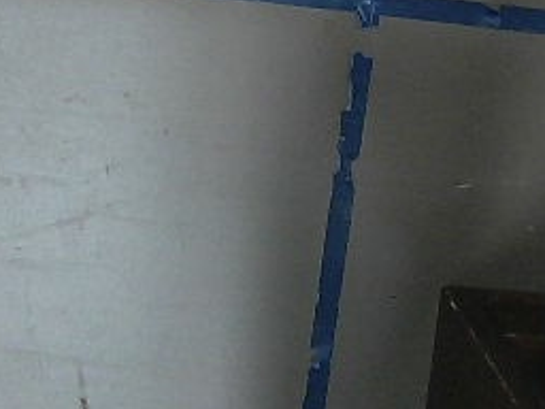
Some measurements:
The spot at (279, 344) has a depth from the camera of 44.6 centimeters.
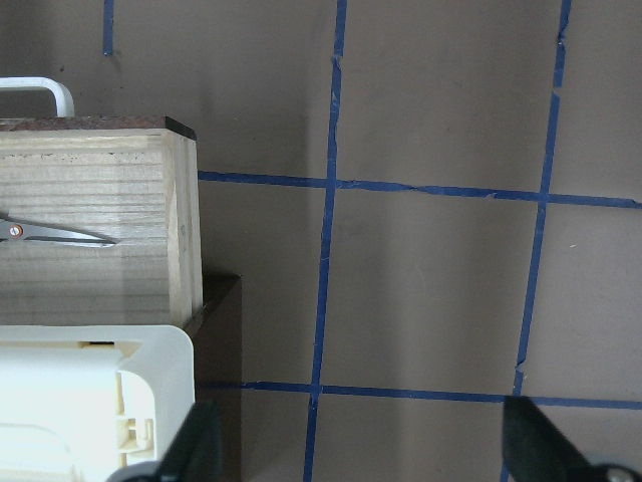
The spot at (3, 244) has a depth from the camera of 39.9 centimeters.
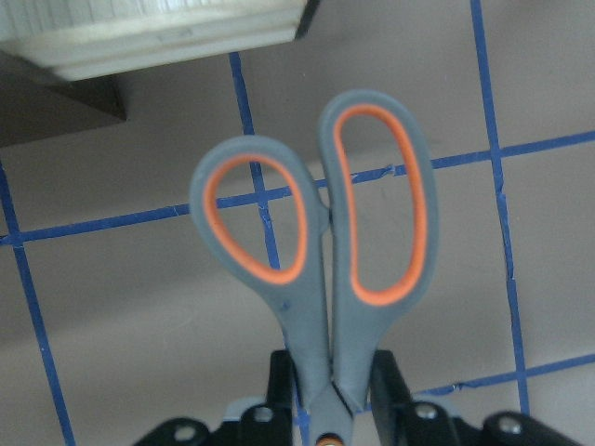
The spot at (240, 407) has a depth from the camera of 12.6 centimeters.
